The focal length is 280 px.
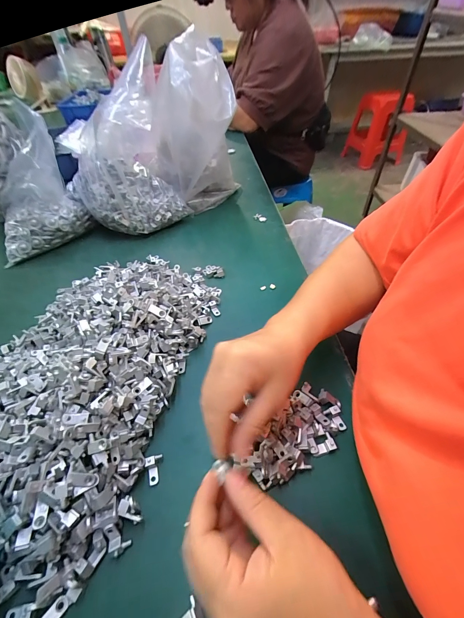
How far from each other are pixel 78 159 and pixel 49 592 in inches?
31.02

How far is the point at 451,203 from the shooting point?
197mm

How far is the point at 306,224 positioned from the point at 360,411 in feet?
1.73

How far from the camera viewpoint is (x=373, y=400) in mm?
228

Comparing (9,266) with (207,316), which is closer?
(207,316)

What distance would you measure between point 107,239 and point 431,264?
0.55 metres

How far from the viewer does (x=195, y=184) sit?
0.56 metres

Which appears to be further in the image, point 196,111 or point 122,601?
point 196,111

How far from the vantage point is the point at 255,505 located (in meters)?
0.18

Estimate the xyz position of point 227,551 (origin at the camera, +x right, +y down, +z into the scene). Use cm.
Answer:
(-0.3, 13.9, 16.0)

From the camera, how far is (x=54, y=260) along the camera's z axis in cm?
51.8

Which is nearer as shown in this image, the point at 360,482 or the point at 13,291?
the point at 360,482

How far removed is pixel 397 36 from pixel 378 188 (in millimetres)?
873

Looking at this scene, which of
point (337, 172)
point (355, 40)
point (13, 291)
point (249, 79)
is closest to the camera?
point (13, 291)

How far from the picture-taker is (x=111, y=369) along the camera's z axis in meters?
0.30

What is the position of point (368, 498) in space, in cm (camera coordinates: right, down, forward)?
(12.0, 16.8, 24.6)

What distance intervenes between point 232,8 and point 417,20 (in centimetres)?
173.2

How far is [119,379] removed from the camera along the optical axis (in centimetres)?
29.2

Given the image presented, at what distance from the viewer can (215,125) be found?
1.491 feet

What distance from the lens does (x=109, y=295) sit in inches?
13.72

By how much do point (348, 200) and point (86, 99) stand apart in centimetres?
152.0

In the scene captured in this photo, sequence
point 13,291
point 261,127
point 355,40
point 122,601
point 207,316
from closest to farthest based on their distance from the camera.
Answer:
1. point 122,601
2. point 207,316
3. point 13,291
4. point 261,127
5. point 355,40

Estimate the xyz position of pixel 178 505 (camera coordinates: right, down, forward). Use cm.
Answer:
(-4.9, 17.9, 25.5)
